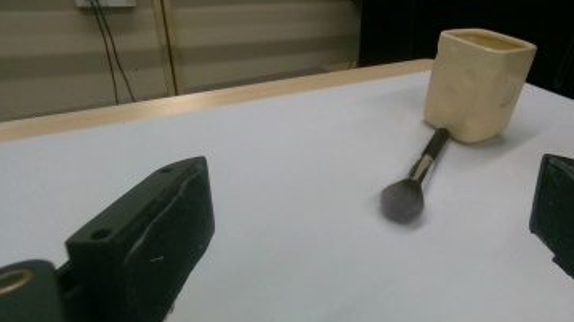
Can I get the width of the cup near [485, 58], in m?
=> 0.094 m
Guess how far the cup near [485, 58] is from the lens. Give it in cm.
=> 33.8 cm
